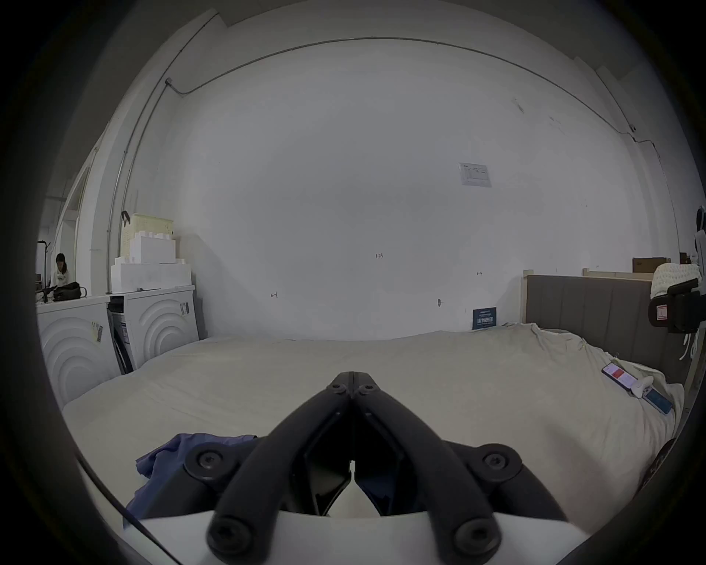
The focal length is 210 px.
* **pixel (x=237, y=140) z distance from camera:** 1.202 m
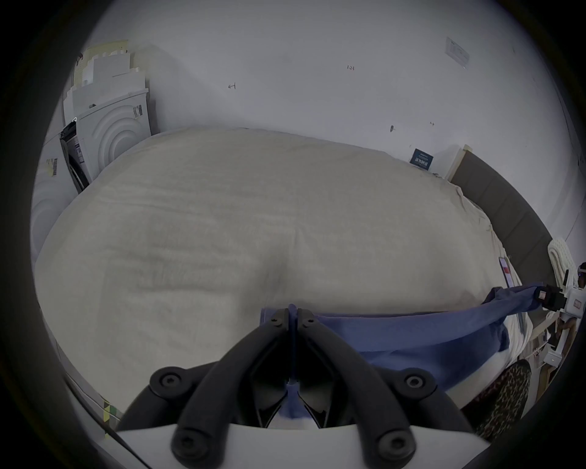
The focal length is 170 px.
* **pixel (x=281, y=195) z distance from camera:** 0.405 m
